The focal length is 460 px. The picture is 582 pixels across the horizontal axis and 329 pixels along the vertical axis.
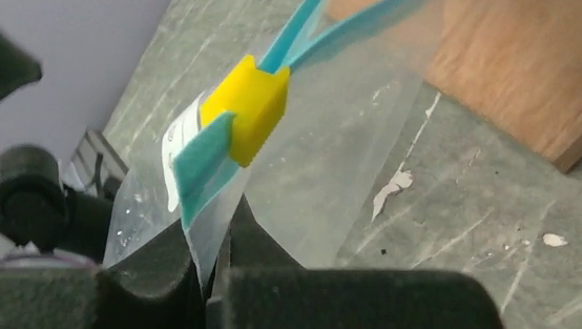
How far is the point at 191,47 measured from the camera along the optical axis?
20.87 inches

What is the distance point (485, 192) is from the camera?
0.742 feet

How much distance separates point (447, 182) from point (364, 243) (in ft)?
0.185

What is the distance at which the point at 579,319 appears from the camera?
185 millimetres

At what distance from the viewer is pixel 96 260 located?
0.437m

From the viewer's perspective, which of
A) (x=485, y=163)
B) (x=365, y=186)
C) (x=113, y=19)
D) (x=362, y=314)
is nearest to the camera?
(x=362, y=314)

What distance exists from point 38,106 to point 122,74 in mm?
137

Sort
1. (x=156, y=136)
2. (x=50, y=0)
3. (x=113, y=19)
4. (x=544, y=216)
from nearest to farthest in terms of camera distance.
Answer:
(x=544, y=216) < (x=156, y=136) < (x=50, y=0) < (x=113, y=19)

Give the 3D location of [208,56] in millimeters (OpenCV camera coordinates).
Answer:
(-92, -119, 490)

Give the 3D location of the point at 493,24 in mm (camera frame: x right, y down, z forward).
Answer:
(102, -71, 239)

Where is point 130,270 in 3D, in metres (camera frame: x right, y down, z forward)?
(-0.028, 0.018, 0.077)

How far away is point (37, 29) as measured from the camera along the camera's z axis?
61.3 cm

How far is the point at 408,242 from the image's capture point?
0.805 feet

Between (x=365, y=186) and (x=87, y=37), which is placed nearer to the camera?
(x=365, y=186)

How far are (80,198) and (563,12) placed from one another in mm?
402

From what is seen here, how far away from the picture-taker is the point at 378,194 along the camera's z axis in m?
0.268

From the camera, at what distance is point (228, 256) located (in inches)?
3.39

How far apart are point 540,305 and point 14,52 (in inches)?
12.59

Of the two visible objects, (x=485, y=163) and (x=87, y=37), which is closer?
(x=485, y=163)

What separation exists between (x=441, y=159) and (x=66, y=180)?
0.610 metres

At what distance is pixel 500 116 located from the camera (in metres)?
0.219

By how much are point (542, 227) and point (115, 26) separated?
648 mm

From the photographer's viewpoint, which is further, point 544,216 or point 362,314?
point 544,216
